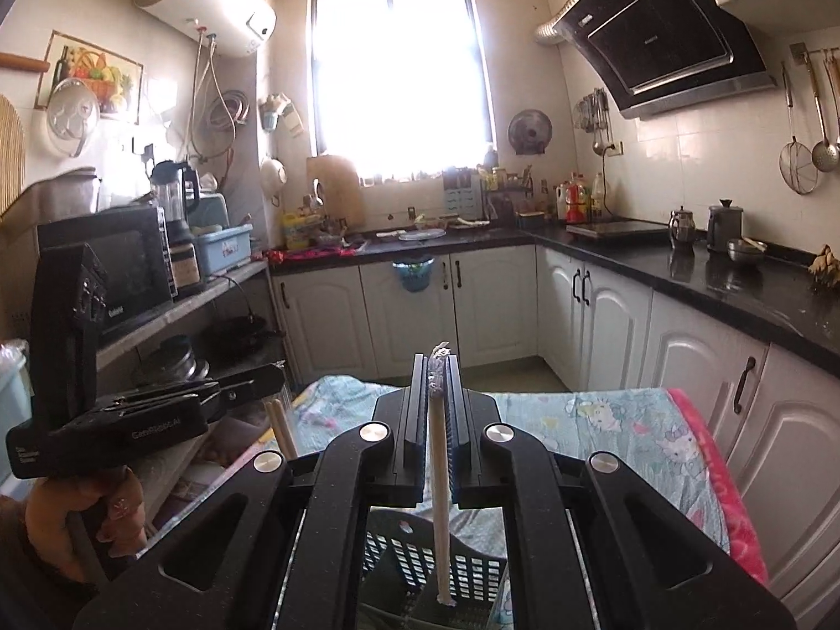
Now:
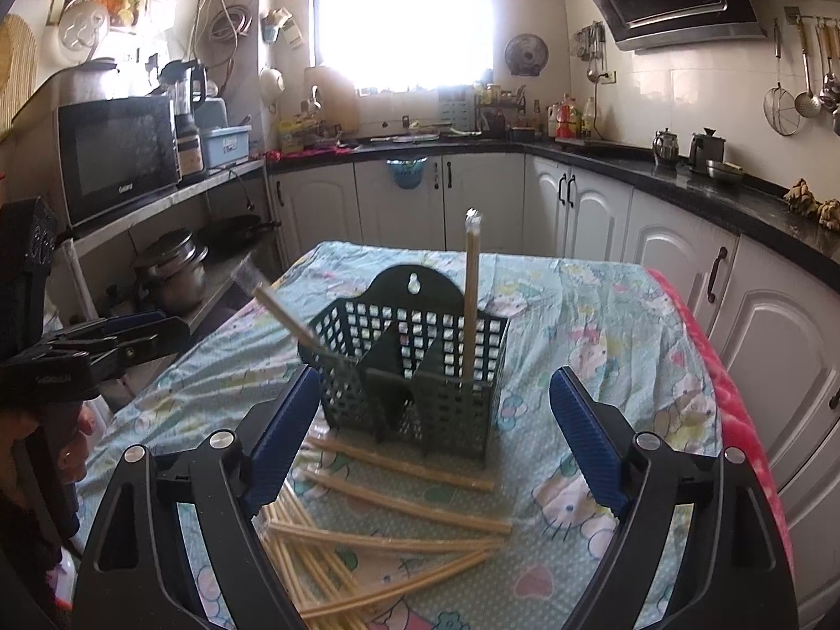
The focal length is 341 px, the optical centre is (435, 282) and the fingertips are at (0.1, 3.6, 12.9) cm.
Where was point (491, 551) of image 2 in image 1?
out of view
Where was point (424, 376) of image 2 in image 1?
[419, 622]
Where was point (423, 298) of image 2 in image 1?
[415, 536]
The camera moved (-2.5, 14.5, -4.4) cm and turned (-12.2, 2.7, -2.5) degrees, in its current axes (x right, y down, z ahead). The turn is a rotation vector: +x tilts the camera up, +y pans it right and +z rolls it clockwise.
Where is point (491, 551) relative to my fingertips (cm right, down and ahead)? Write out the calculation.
Same point in image 1: out of view, so can't triangulate
Depth ≈ 20.2 cm
Right of the camera ≈ 4.4 cm
Down from the camera ≈ 21.1 cm
From the fingertips = (right, down, depth) − fingertips = (4.4, 21.1, 20.2) − (0.1, 3.6, 12.9) = (4.3, 17.5, 7.3) cm
Between the fingers? no
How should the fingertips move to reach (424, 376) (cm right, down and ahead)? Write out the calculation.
Same point in image 1: (419, 622)
Lens distortion: too large to triangulate
Depth ≈ 25.1 cm
Right of the camera ≈ -0.8 cm
Down from the camera ≈ 7.1 cm
From the fingertips = (right, down, depth) − fingertips = (-0.8, 7.1, 25.1) − (0.1, 3.6, 12.9) = (-0.9, 3.5, 12.2) cm
Between the fingers? no
